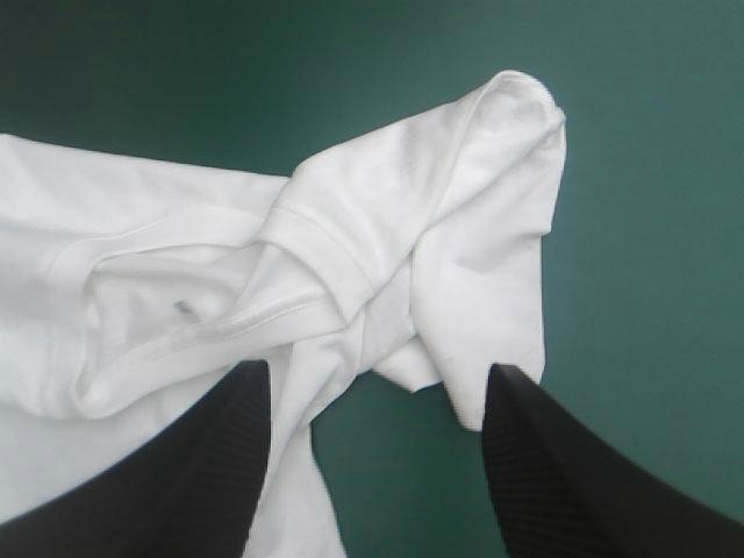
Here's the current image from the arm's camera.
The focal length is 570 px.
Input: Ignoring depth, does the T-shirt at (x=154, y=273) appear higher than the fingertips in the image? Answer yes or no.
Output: yes
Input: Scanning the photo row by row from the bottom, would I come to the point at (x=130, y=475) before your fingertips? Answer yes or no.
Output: yes
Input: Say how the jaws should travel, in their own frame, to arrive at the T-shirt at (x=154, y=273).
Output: 12.0 centimeters left, then 4.8 centimeters down, then 18.5 centimeters forward
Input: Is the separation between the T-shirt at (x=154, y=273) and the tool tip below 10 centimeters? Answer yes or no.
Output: no
